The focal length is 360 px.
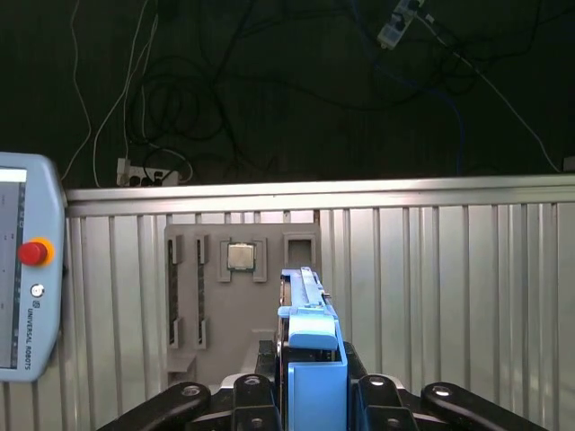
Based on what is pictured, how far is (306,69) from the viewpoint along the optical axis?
1301 millimetres

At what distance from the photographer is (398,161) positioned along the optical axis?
4.316ft

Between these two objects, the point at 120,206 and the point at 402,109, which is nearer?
the point at 120,206

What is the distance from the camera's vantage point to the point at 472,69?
1.298 m

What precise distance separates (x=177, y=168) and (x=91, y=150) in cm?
33.5

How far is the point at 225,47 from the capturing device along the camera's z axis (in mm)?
1301

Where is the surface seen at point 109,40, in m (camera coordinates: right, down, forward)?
(-0.665, -0.670, 1.311)

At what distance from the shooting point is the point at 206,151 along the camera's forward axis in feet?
4.324

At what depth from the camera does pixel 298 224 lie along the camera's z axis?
472 mm

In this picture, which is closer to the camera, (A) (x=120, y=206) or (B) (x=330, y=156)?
(A) (x=120, y=206)

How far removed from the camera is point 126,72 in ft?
4.311

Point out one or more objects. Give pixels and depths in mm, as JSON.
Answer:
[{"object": "table", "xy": [467, 296], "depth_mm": 479}]

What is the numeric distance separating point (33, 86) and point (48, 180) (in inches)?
46.50

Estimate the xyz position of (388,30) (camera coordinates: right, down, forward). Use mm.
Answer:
(370, -698, 1291)

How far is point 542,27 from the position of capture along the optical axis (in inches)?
50.77

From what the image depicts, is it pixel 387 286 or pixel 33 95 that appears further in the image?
pixel 33 95

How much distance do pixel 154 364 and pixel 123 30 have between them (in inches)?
51.00

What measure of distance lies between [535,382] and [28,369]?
67.5cm
